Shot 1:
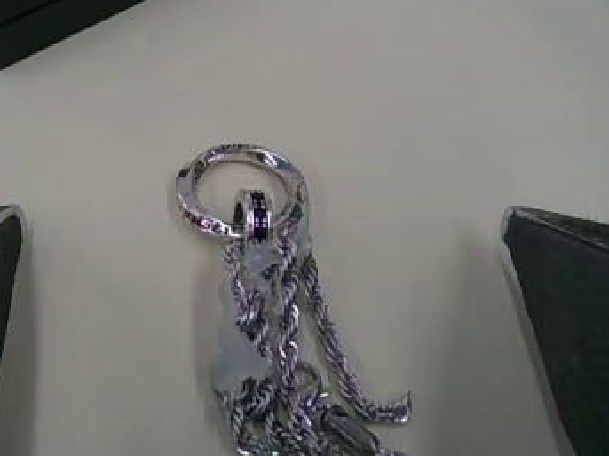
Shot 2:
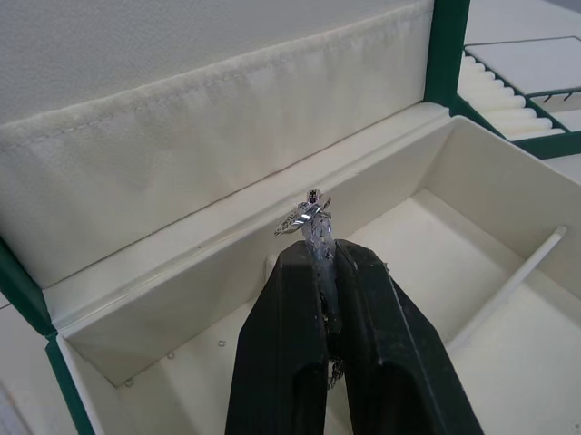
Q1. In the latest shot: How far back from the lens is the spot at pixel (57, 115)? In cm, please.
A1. 10.8

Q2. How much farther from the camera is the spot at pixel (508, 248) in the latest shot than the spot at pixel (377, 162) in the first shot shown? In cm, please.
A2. 9.3

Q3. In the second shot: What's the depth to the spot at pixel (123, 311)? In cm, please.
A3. 12.3

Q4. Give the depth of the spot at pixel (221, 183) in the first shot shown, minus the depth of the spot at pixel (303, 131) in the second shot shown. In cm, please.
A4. -6.2

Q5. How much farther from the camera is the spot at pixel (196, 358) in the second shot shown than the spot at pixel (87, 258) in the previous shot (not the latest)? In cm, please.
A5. 5.5

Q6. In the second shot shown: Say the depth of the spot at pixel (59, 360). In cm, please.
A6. 10.6

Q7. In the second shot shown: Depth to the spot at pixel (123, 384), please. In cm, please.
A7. 14.6

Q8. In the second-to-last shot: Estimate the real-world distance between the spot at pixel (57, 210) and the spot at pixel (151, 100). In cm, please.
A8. 2.8

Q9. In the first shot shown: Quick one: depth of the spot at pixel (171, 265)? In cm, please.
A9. 10.3

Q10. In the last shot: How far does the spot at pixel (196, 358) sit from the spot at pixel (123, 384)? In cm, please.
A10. 3.0

